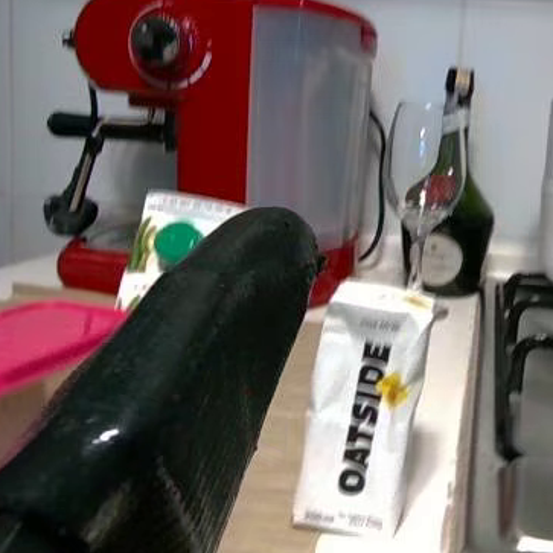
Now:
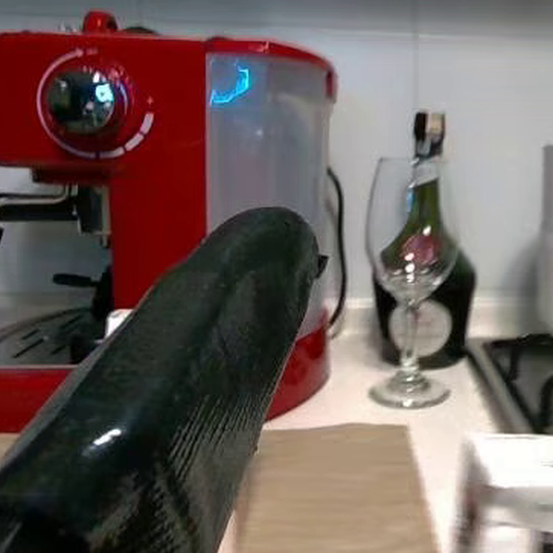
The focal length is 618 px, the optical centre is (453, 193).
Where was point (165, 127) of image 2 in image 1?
[220, 65]
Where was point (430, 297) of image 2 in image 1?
[440, 231]
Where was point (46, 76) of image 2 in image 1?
[135, 22]
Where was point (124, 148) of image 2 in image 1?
[188, 81]
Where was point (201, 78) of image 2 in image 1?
[250, 27]
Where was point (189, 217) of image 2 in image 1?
[237, 141]
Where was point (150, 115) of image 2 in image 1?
[208, 55]
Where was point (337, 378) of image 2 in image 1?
hidden
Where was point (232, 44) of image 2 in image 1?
[276, 0]
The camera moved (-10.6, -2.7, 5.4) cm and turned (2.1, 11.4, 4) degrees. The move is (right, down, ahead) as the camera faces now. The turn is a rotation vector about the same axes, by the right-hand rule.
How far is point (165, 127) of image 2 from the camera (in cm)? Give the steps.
Match in image 1: (220, 65)
Lens distortion: small
Without the rotation = (220, 65) rotated by (-2.1, -11.4, -4) degrees = (59, 99)
Shift in x = 59 - 165 = -106 px
Pixels from centre = 59 - 453 = -394 px
Depth = (focal length * move right - pixels from centre * move ahead) / shift = (618 * (-10.6) - (-394) * 5.4) / (-106) = (-6550.8 - (-2127.6)) / (-106) = -4423.2 / (-106) = 41.7 cm
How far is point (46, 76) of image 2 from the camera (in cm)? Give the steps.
Match in image 1: (135, 22)
Lens distortion: small
Without the rotation = (135, 22) rotated by (-2.1, -11.4, -4) degrees = (-49, 54)
Shift in x = -49 - 46 = -95 px
Pixels from centre = -49 - 453 = -502 px
Depth = (focal length * move right - pixels from centre * move ahead) / shift = (618 * (-10.6) - (-502) * 5.4) / (-95) = (-6550.8 - (-2710.8)) / (-95) = -3840 / (-95) = 40.4 cm
